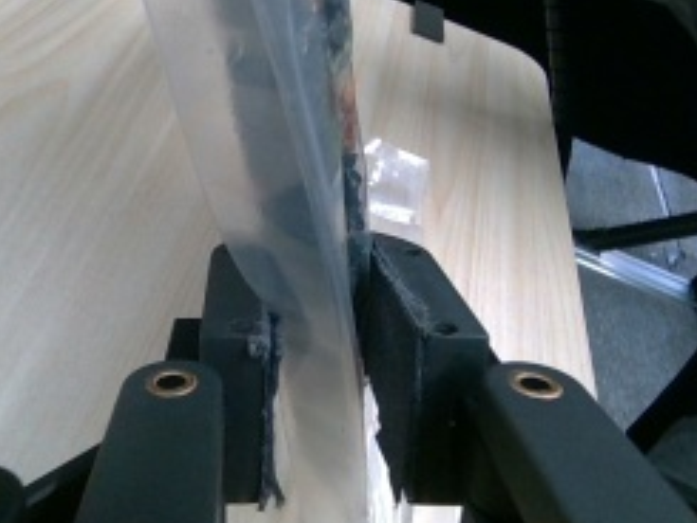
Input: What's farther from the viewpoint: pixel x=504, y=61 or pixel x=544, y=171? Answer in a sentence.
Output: Of pixel x=504, y=61 and pixel x=544, y=171, the one sitting further away is pixel x=504, y=61.
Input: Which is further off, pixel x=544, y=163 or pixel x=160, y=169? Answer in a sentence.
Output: For pixel x=544, y=163 versus pixel x=160, y=169, the deeper object is pixel x=544, y=163.
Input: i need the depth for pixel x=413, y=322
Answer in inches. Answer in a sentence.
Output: Relative to the camera, pixel x=413, y=322 sits at a depth of 3.1 inches.
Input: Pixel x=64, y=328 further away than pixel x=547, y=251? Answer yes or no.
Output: no
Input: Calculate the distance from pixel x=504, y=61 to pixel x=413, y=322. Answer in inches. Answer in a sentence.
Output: In the real scene, pixel x=504, y=61 and pixel x=413, y=322 are separated by 14.3 inches, point to point.
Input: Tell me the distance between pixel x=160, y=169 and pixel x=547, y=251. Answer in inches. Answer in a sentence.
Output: distance from pixel x=160, y=169 to pixel x=547, y=251 is roughly 6.9 inches
